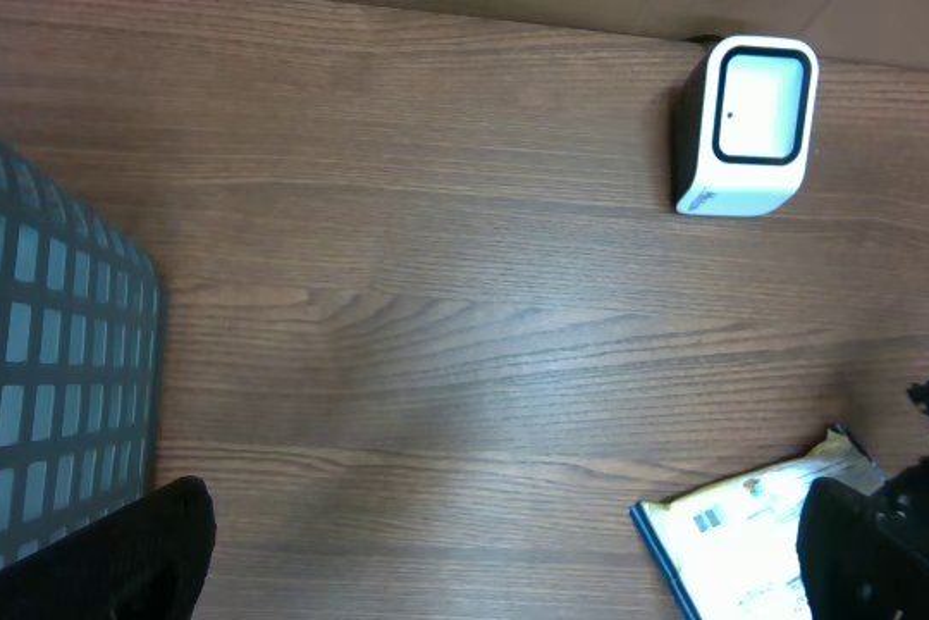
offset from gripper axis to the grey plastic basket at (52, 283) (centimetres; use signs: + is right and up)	-21.6, -3.4
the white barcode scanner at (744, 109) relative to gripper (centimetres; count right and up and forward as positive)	+18.5, +2.5, +37.2
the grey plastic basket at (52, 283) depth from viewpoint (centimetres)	26.8
